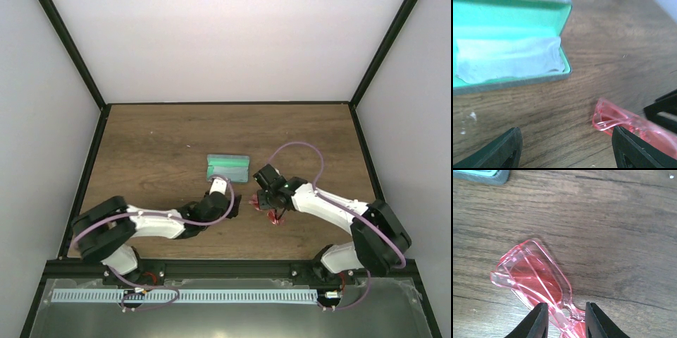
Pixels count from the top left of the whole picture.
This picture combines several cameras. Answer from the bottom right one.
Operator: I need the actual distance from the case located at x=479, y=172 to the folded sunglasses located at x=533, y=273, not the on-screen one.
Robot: Approx. 0.093 m
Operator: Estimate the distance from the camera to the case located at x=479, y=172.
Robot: Approx. 0.119 m
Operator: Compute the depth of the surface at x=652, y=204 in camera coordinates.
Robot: Approx. 0.133 m
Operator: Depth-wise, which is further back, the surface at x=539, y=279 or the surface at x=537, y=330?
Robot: The surface at x=539, y=279
